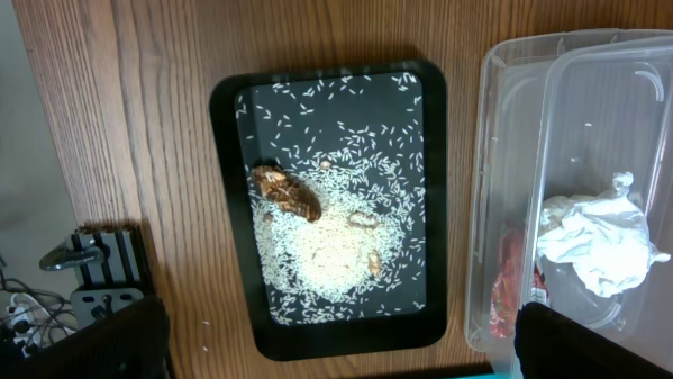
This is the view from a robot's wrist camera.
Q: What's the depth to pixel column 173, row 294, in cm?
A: 38 centimetres
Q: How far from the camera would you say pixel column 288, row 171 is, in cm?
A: 34 centimetres
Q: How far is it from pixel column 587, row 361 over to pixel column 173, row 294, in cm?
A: 39 centimetres
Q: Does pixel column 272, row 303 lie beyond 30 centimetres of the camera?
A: yes
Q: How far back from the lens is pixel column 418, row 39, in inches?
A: 12 inches
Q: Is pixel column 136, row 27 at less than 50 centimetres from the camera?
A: yes
